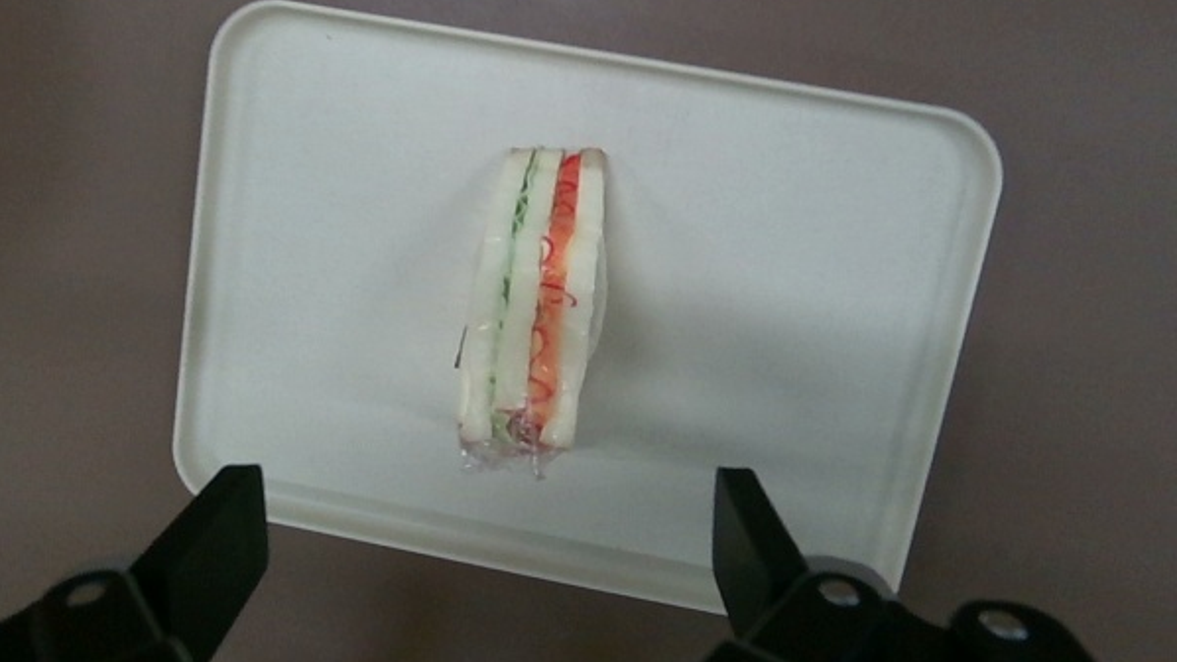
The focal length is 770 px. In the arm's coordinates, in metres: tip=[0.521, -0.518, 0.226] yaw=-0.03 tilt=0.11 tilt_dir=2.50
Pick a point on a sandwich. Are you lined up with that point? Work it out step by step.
Sandwich: pixel (534, 306)
Spot straight below the gripper: (550, 328)
Offset right in the image ≈ -0.007 m
Offset up in the image ≈ 0.008 m
Image right, in the arm's axes = (cos(yaw), sin(yaw)) = (cos(-0.03), sin(-0.03)) = (1.000, -0.030)
Image up, in the arm's axes = (-sin(yaw), cos(yaw)) = (0.030, 1.000)
Move = offset right × image right + offset up × image up = -0.007 × (1.000, -0.030) + 0.008 × (0.030, 1.000) = (-0.007, 0.008) m
Goal = tip + move = (0.521, -0.518) + (-0.007, 0.008) = (0.514, -0.510) m
Length of the move = √((-0.007)² + 0.008²) = 0.011 m
Lined up (within 0.02 m)? 0.011 < 0.02, so yes
